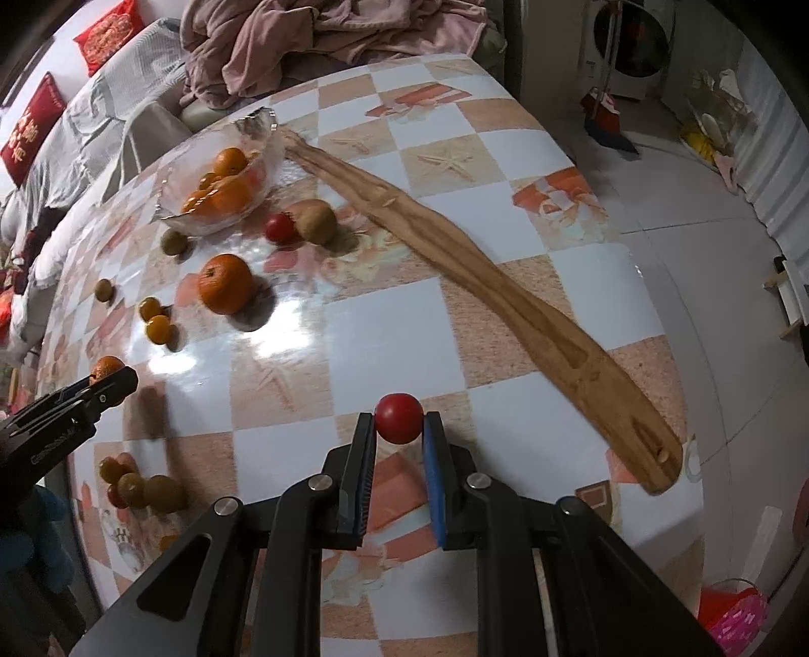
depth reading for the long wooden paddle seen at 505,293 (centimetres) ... 14.4
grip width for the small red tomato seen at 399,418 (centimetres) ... 1.9
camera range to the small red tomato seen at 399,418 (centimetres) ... 11.3
